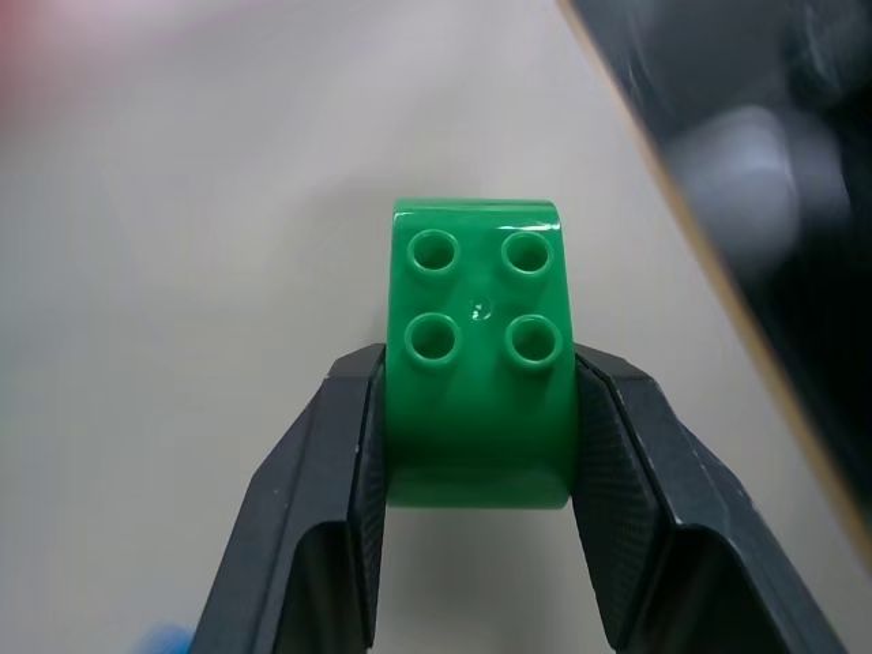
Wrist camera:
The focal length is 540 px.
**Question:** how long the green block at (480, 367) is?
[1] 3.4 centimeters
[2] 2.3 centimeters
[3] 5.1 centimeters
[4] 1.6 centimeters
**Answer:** [3]

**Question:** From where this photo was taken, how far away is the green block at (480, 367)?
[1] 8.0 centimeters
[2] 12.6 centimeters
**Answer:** [1]

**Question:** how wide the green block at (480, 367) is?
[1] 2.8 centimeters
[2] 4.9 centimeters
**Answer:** [1]

